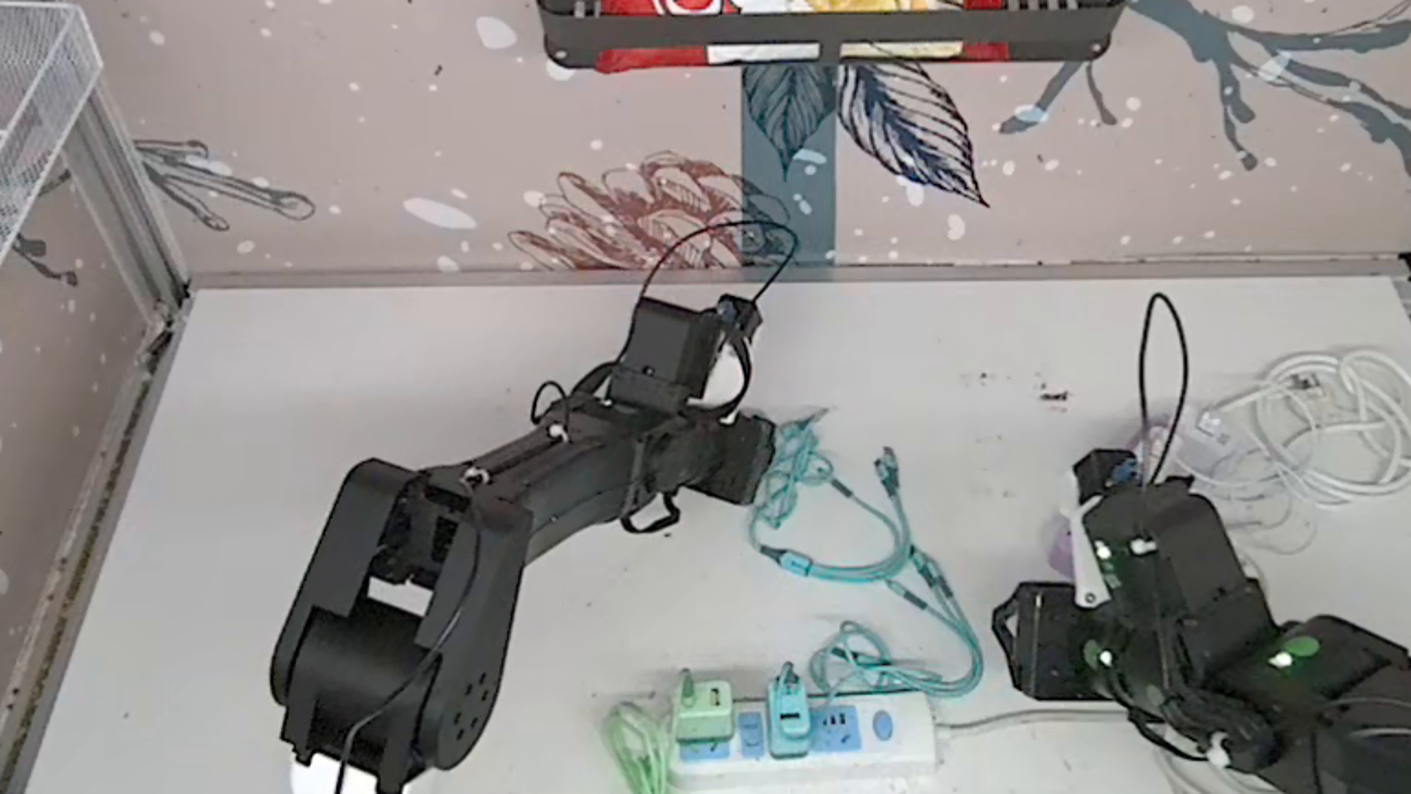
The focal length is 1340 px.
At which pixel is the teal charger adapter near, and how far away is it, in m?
(789, 701), 0.881 m
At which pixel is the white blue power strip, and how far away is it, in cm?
(838, 730), 91.7 cm
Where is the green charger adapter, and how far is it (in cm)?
(706, 708), 88.1 cm
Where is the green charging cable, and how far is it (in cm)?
(647, 756), 90.6 cm
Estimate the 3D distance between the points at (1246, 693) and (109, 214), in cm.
103.2
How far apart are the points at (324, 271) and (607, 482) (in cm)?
60.9
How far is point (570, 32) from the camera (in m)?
0.95
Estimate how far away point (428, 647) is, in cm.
61.2
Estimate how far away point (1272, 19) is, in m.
1.11
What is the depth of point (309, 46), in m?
1.11
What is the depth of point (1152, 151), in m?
1.22
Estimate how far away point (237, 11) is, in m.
1.09
